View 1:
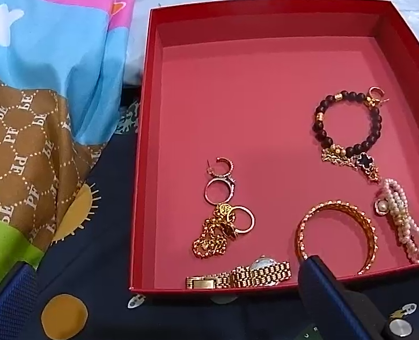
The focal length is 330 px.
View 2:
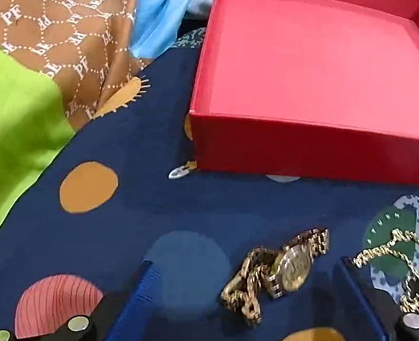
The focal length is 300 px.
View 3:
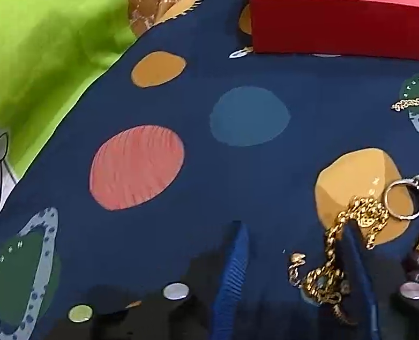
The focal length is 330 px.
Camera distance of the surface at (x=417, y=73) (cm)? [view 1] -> 24.5cm.
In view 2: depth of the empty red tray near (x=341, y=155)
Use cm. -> 13.5cm.
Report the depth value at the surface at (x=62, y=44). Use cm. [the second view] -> 18.8cm.
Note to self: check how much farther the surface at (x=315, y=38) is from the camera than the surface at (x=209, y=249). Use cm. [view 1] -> 8.7cm.
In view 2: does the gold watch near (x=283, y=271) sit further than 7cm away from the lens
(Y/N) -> Y.
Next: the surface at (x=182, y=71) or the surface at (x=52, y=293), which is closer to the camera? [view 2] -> The surface at (x=52, y=293).
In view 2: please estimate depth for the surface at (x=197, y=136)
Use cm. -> 13.6cm.
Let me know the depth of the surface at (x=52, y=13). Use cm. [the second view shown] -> 19.7cm.
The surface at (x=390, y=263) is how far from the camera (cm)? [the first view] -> 20.2cm.
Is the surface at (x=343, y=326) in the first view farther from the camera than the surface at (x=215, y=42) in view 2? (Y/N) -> N.
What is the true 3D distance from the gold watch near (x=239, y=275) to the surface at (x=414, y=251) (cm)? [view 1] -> 12.8cm.
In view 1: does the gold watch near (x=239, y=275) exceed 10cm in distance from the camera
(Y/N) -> Y.
